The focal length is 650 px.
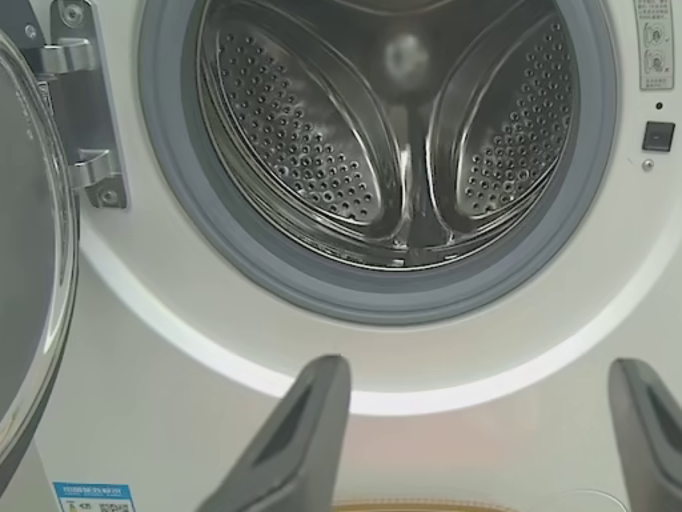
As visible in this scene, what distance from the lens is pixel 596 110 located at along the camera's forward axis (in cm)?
44.9

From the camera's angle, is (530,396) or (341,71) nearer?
(530,396)

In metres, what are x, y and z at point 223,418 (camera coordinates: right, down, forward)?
(-0.098, 0.140, 0.571)

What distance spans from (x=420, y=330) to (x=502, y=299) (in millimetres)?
74

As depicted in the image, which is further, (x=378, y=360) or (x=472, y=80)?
(x=472, y=80)

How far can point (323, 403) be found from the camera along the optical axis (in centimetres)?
9.3

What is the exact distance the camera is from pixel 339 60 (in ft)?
2.72

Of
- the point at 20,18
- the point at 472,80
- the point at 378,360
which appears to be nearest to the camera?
the point at 20,18

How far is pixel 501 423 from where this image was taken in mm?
542

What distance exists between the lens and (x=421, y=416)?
1.790 ft

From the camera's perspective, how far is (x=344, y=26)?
81.0 centimetres

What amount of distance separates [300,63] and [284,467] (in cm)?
79.6

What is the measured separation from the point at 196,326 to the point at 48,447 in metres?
0.17

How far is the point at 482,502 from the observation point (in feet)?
1.89

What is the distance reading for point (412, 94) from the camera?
826 millimetres

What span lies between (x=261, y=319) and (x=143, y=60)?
0.21 metres

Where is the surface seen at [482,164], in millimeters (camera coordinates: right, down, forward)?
(184, -117, 845)

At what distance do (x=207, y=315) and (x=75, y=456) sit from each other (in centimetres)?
18.1

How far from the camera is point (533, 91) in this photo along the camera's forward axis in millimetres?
797

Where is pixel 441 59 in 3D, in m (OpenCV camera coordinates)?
(0.121, -0.235, 0.800)

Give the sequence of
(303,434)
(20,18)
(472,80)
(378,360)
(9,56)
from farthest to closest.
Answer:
(472,80) → (378,360) → (20,18) → (9,56) → (303,434)

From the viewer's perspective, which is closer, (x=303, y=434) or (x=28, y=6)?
(x=303, y=434)

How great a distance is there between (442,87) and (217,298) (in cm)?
41.9
